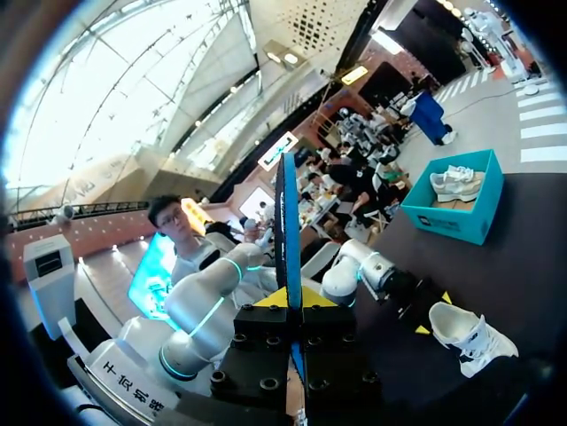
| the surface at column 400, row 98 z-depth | 4.764 m |
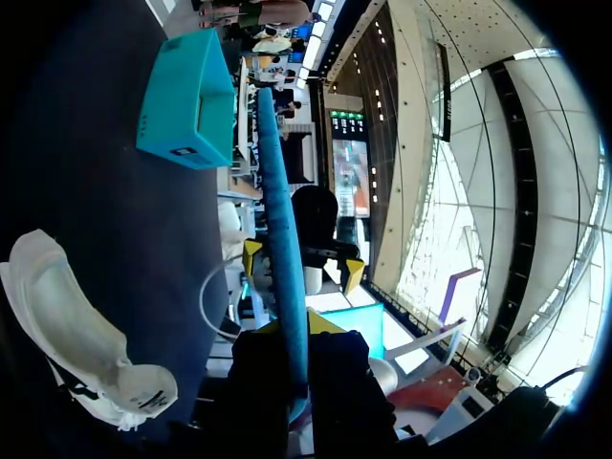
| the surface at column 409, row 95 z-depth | 4.642 m |
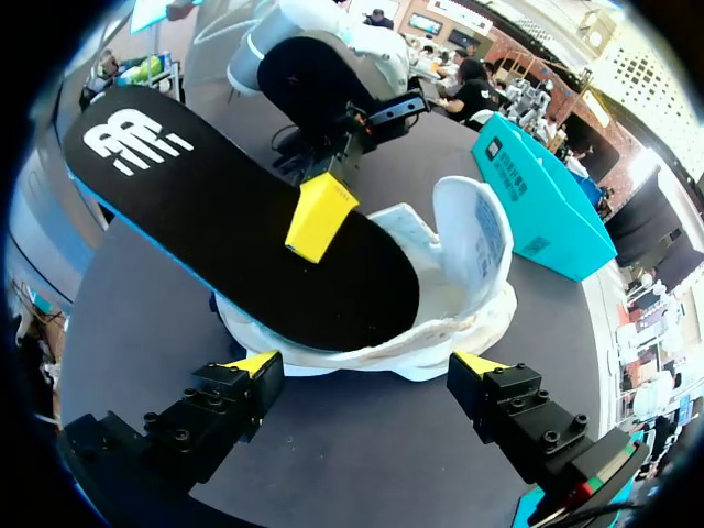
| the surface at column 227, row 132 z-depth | 0.320 m |
